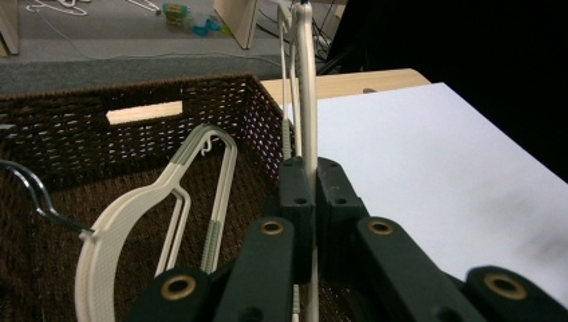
How far from the camera would you say the spot at <67, 95> is? Tell me briefly. Estimated at 10.6 inches.
In this image, which is closer: the basket near <67, 121> or the spot at <110, 208>? Tell me briefly. Going with the spot at <110, 208>.
Say how far the basket near <67, 121> is from the spot at <245, 62>. Tell me briefly. Somewhere around 63.0 inches.
What's the range from the camera to the spot at <239, 175>? Tell me briefly. It's roughly 15.5 inches from the lens.
